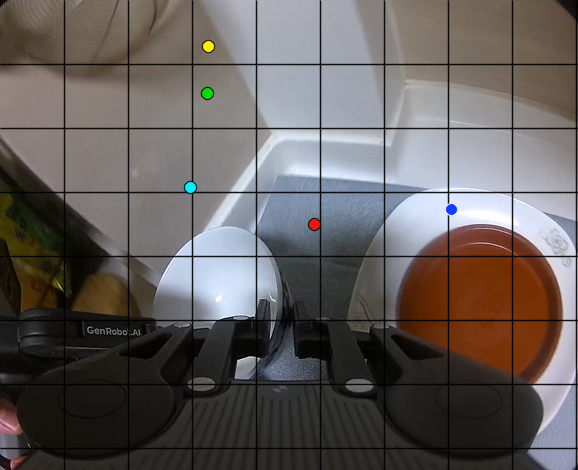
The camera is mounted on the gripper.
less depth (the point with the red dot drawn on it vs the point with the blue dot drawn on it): point with the blue dot drawn on it
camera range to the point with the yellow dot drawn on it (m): 0.21
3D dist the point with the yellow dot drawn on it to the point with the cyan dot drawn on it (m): 0.15
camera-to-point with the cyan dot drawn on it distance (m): 0.25
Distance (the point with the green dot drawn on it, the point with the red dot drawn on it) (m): 0.18
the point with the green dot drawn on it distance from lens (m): 0.23
